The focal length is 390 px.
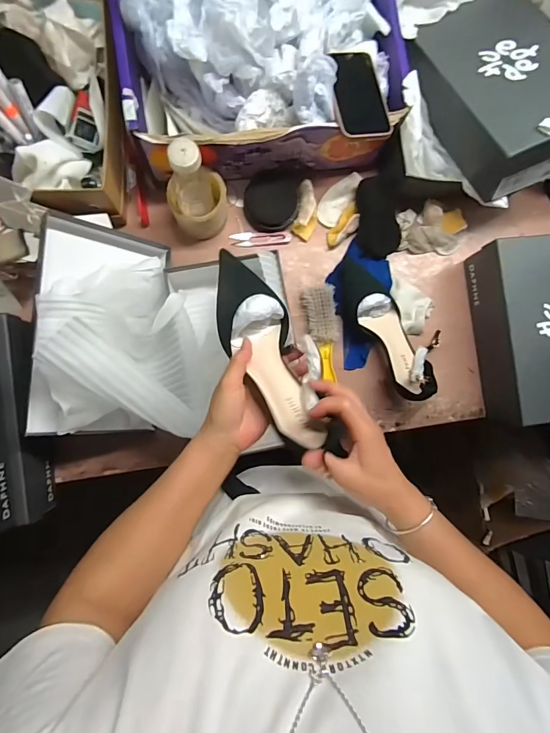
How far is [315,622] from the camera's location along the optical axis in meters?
0.252

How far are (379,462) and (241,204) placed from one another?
0.511m

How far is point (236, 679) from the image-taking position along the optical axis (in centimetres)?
21.5

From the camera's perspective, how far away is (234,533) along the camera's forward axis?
327mm

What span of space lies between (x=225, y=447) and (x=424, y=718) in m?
0.278

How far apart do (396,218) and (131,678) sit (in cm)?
69.0

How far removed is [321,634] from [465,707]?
82 mm

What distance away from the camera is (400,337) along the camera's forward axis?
2.125 feet

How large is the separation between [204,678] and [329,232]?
25.04 inches

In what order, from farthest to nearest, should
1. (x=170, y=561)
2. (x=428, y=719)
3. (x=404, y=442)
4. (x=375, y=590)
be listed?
(x=404, y=442) > (x=170, y=561) > (x=375, y=590) > (x=428, y=719)

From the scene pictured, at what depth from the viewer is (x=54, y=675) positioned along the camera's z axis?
9.76 inches

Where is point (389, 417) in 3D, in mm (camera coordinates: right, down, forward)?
(200, 90, 679)

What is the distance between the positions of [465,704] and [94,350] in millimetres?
469

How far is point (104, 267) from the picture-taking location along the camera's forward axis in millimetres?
589

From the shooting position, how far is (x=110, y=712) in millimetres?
205

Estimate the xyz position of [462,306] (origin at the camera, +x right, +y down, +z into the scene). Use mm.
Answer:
(340, -110, 704)

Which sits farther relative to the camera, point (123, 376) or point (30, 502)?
point (30, 502)

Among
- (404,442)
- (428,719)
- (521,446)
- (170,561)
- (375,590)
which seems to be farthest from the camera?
(404,442)

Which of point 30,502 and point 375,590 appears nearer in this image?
point 375,590

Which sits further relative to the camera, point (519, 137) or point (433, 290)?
point (433, 290)

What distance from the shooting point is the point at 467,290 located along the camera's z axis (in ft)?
2.294

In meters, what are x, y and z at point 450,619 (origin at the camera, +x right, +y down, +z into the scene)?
(0.114, 0.165, 0.253)

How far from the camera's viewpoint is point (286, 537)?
33.6cm
